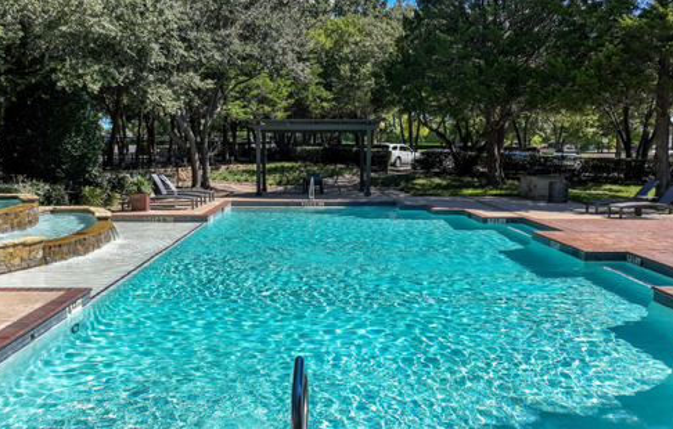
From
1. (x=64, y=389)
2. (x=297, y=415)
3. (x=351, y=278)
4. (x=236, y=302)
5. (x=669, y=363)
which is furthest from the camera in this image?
(x=351, y=278)

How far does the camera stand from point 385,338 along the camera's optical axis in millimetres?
6768

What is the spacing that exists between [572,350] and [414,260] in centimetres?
504

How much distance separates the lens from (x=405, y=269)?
10538 millimetres

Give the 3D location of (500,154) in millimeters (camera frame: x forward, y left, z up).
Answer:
(27532, -8317, 3032)

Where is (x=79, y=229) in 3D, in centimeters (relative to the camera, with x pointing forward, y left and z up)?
(1291, 641, -37)

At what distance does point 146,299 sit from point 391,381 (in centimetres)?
444

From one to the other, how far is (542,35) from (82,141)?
60.7ft

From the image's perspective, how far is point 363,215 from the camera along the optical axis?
18457 mm

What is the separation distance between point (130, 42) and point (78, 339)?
42.3 ft

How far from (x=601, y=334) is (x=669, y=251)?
196 inches

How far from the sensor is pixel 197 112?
31031 mm

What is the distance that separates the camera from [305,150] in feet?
131

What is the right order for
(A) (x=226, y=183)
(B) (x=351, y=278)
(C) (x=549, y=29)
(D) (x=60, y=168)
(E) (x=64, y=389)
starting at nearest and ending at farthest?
(E) (x=64, y=389) → (B) (x=351, y=278) → (D) (x=60, y=168) → (C) (x=549, y=29) → (A) (x=226, y=183)

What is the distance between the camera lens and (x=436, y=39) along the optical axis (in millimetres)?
23248

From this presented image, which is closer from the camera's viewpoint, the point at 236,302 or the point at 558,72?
the point at 236,302

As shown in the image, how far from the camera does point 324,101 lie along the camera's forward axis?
3934cm

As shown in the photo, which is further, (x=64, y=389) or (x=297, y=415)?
(x=64, y=389)

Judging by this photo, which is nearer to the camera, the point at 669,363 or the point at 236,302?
the point at 669,363

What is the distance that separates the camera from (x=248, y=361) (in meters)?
5.96

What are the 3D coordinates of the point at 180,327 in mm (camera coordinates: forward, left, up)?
(7022, 2118, -1533)

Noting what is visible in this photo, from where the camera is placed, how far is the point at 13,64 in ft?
61.6

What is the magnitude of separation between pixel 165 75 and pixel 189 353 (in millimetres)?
14839
